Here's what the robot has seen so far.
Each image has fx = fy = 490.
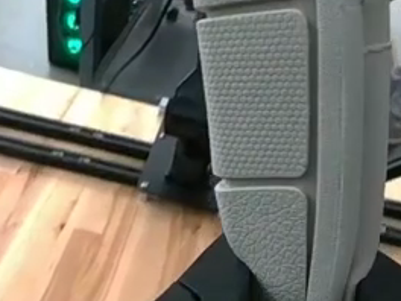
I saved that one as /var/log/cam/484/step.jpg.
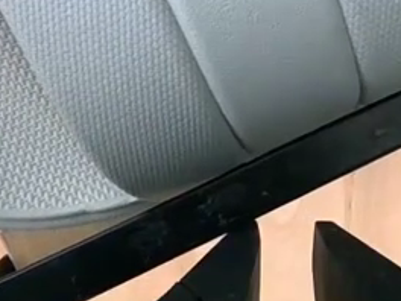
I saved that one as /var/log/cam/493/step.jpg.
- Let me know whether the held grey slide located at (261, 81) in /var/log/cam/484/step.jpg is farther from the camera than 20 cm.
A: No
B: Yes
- A
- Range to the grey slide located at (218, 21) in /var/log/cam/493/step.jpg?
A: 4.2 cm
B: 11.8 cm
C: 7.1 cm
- C
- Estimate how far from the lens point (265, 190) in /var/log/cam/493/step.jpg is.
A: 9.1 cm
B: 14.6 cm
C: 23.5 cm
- A
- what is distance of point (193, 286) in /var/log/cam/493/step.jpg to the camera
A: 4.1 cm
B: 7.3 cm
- B
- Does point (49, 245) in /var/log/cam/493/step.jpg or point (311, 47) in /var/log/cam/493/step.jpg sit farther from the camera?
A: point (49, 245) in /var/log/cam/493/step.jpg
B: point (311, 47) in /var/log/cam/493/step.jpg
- A
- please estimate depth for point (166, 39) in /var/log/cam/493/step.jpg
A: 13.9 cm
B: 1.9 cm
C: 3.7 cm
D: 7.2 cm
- D
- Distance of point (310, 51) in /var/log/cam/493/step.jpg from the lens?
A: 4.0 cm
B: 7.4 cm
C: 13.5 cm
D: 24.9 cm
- B
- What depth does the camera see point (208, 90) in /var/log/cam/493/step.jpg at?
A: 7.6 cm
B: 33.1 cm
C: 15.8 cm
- A
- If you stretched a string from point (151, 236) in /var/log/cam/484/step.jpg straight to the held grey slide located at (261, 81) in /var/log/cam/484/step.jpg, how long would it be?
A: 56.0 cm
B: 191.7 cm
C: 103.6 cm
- A
